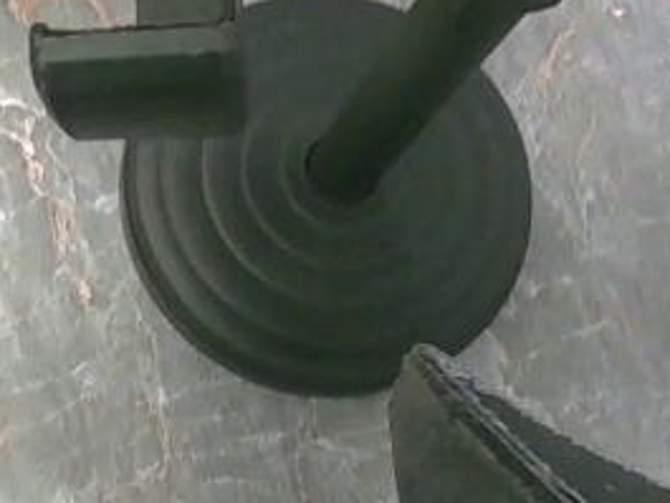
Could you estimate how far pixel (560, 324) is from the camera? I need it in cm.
~31.6 cm
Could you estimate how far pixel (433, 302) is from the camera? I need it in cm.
~29.8 cm
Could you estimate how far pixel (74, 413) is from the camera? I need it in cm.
~27.8 cm
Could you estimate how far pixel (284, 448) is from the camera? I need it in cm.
~28.9 cm
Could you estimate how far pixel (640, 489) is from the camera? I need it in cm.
~10.1 cm
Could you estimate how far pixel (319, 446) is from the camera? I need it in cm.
~29.1 cm
